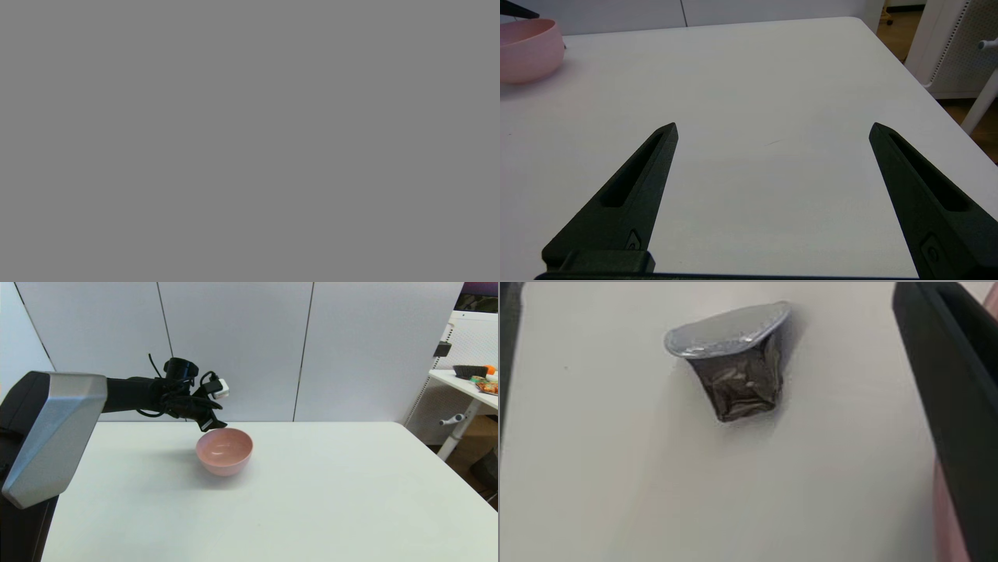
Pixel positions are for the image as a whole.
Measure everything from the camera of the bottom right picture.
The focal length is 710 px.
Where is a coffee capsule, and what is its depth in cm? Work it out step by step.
Location: (737, 363)
Endpoints: (723, 313), (752, 415)
Size in pixels = √((752 - 723)² + (415 - 313)²) = 106 px
Real size ≈ 3.1 cm
Distance = focal length · real size / size in pixels = 710 · 3.1 / 106 = 20.8 cm
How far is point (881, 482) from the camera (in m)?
0.196
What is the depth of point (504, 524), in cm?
24.6
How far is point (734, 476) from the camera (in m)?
0.214
